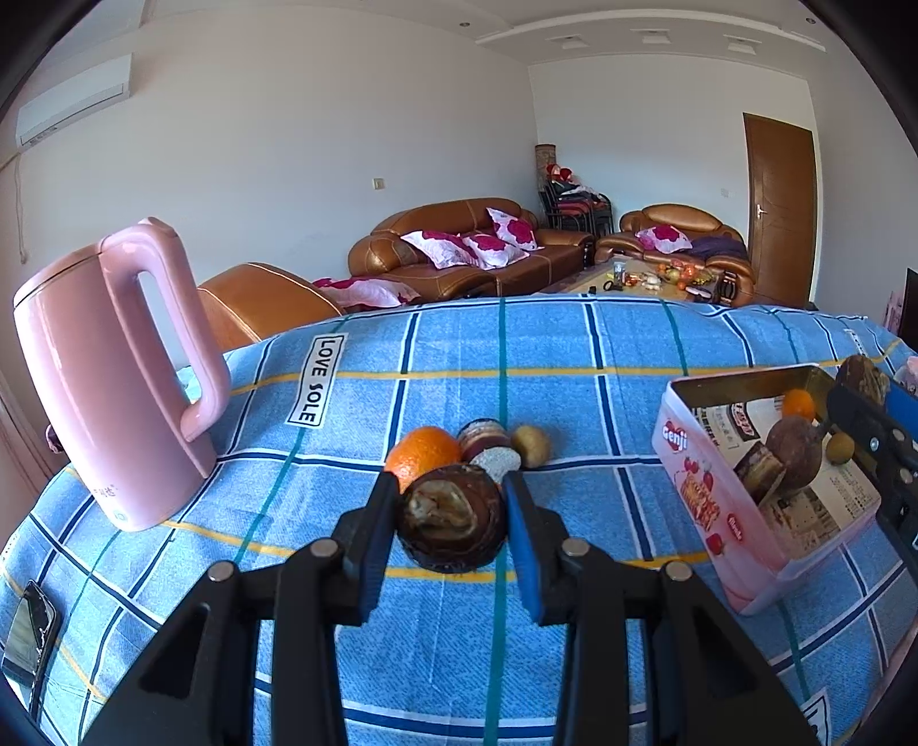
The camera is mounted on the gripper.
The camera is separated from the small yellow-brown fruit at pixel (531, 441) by 21.0 cm.
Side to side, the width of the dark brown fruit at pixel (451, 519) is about 3.4 cm.
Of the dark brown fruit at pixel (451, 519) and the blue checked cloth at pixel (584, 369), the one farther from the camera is the blue checked cloth.
